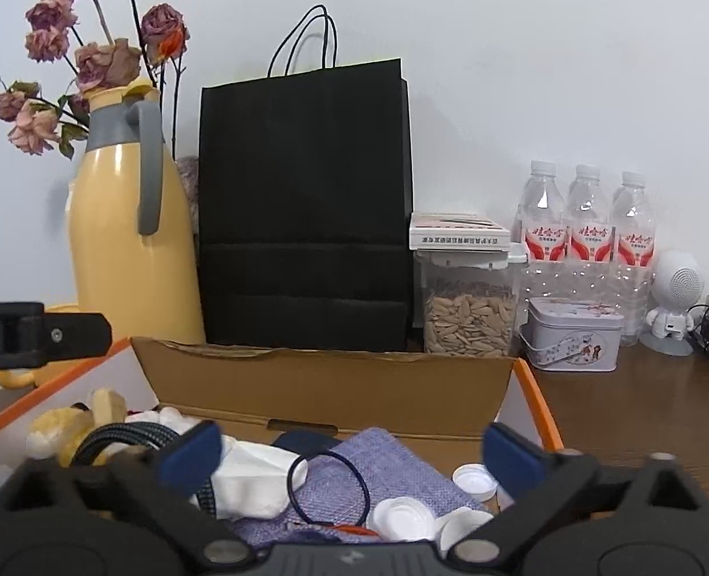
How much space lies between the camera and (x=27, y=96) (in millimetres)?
457

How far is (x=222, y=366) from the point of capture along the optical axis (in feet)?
1.082

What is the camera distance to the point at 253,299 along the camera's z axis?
0.500 metres

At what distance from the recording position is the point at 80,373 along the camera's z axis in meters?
0.276

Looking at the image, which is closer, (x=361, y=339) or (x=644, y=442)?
(x=644, y=442)

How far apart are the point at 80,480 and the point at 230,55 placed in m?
0.627

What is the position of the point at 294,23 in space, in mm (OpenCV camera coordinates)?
(-84, -379, 520)

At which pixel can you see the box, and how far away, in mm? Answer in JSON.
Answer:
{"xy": [323, 374], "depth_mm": 313}

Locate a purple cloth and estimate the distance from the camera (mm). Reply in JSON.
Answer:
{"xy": [387, 475], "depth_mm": 226}

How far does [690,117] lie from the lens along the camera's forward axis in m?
0.429

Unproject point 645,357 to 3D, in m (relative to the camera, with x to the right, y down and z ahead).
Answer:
(0.363, 0.078, 0.438)

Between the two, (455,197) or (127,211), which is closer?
(127,211)

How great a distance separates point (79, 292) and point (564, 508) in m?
0.464

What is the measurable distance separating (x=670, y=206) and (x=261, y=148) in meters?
0.547

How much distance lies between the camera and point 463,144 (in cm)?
52.0

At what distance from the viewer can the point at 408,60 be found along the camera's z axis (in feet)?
1.662

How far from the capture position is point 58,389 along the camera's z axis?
0.823ft

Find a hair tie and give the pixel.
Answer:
(329, 490)

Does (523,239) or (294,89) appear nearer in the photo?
(294,89)

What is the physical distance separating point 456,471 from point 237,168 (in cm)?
40.2
